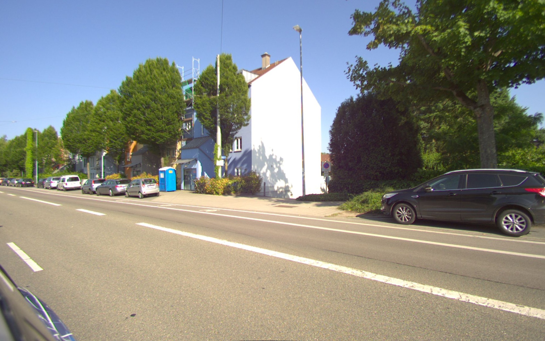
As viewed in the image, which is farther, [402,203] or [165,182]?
[165,182]

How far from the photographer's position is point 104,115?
35.1 meters

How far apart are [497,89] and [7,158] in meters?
86.0

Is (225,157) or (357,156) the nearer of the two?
(357,156)

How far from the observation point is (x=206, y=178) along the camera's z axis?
74.7 feet

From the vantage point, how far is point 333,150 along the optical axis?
16.9 meters

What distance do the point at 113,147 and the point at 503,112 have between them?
41.0 meters

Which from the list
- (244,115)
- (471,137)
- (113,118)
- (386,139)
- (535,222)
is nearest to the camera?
(535,222)

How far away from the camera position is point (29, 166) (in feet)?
197

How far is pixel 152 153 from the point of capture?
29489mm

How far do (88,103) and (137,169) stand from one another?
19303 millimetres

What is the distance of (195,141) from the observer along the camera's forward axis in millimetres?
28110

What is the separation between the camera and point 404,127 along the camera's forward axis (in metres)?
16.5

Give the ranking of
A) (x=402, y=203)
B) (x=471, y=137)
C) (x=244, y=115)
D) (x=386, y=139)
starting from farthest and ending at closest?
(x=244, y=115) → (x=386, y=139) → (x=471, y=137) → (x=402, y=203)

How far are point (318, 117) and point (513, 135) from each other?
68.7ft

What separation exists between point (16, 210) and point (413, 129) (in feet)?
67.3

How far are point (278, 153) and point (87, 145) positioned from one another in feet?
104

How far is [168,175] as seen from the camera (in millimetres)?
26314

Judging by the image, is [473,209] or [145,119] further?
[145,119]

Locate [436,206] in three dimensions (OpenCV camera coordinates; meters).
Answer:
(5.01, 1.07, 8.41)

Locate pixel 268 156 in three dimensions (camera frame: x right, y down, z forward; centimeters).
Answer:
(-1, -118, 2637)

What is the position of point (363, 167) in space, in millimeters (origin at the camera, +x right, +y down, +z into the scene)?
(5467, -108, 16238)

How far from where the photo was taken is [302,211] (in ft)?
40.8
